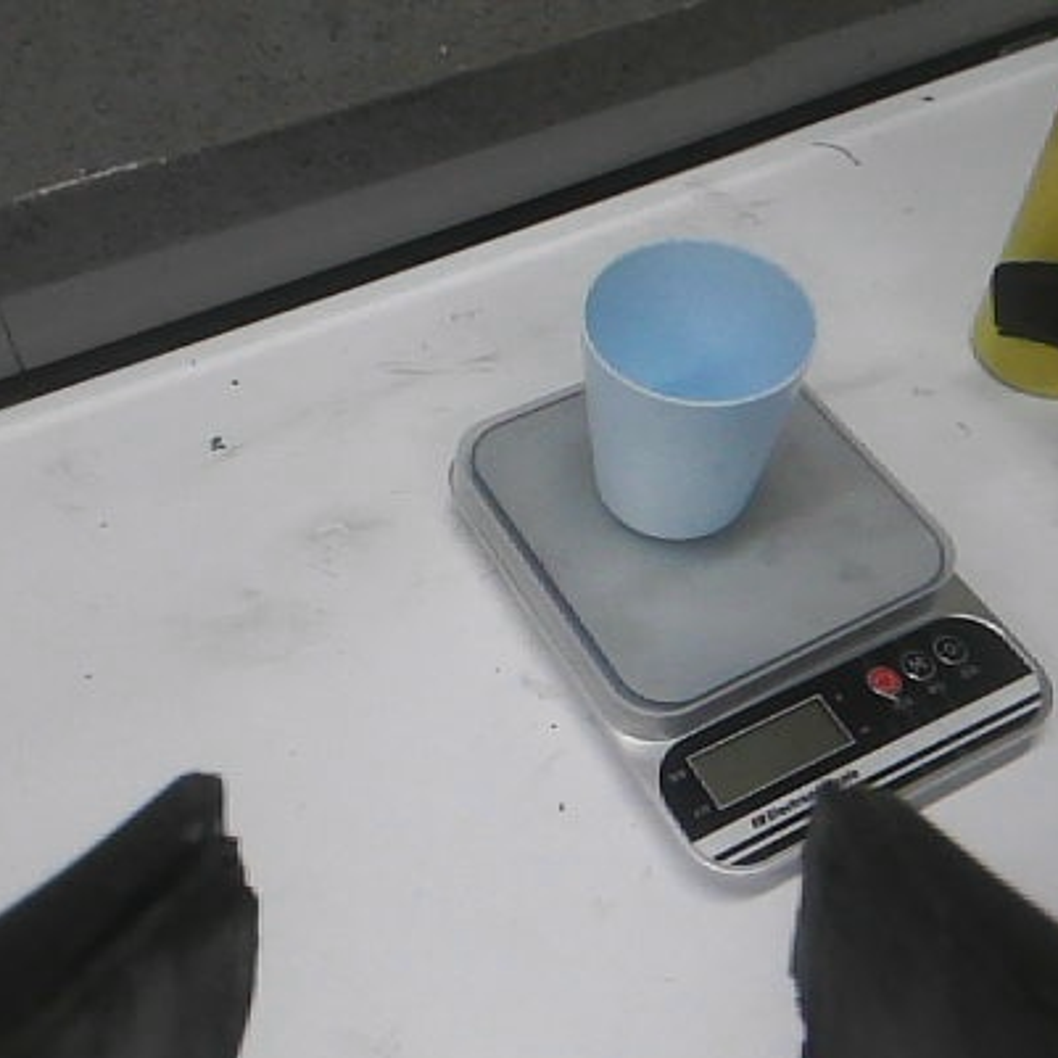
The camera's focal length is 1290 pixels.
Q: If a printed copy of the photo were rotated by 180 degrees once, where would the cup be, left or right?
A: Left.
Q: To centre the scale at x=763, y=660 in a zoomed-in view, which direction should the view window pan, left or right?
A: Right.
